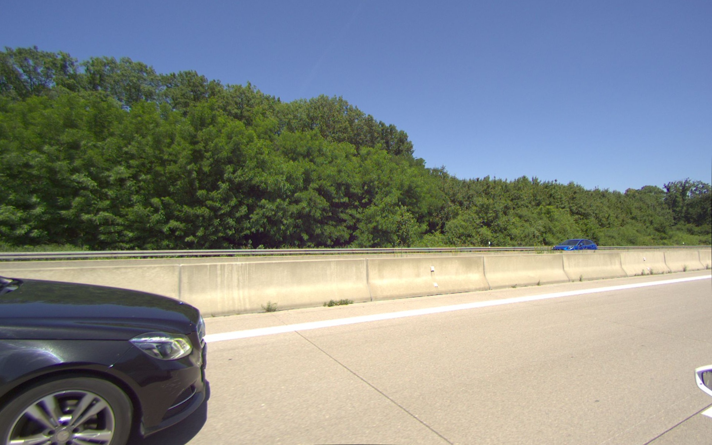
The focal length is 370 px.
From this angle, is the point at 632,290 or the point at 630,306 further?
the point at 632,290

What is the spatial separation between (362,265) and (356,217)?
1325 inches

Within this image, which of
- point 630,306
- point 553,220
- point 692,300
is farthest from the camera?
point 553,220

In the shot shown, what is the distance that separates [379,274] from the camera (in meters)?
7.76

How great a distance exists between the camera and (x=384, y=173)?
38079 millimetres

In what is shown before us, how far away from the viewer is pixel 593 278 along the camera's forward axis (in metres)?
11.1

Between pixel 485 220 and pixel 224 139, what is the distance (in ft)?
102

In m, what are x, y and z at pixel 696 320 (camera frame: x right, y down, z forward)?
(5.77, 1.56, 6.23)

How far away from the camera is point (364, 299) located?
7288 millimetres

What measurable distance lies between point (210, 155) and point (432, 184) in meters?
31.0

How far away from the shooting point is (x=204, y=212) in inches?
996

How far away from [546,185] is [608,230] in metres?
12.6

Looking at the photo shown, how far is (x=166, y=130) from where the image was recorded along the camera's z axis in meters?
24.6

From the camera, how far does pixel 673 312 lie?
6784 millimetres

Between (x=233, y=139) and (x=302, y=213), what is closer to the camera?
(x=233, y=139)

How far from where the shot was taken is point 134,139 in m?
22.6

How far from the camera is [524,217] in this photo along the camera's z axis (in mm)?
49817

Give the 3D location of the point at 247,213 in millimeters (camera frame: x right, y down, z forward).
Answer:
(-9044, -892, 29546)

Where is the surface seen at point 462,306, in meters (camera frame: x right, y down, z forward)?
(1.99, 1.49, 7.03)

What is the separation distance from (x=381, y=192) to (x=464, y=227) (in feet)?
36.7

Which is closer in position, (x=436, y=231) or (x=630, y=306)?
(x=630, y=306)

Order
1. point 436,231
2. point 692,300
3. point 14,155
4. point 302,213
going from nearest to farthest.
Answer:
point 692,300
point 14,155
point 302,213
point 436,231

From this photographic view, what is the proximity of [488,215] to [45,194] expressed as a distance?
40.7m
